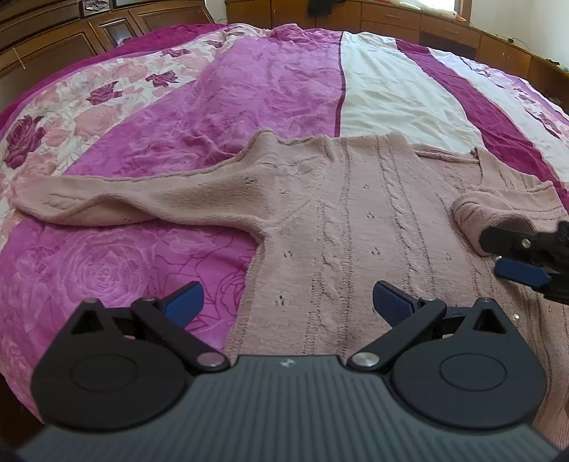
Operator: Find the bedspread. Give the pixel, then the depth in m.
Robot: (x=249, y=89), 0.47 meters
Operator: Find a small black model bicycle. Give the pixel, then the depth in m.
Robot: This image doesn't seem to have a small black model bicycle in it.
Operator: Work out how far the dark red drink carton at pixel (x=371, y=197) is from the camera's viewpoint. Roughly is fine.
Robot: No dark red drink carton in view, so I can't say.
Operator: how far between the surface at (x=95, y=147) and the surface at (x=379, y=34)
Roughly is fine.
Robot: 2.31 meters.
Operator: How far into the scene is the surface at (x=197, y=329), counting from the camera? Roughly is fine.
Robot: 0.16 meters.
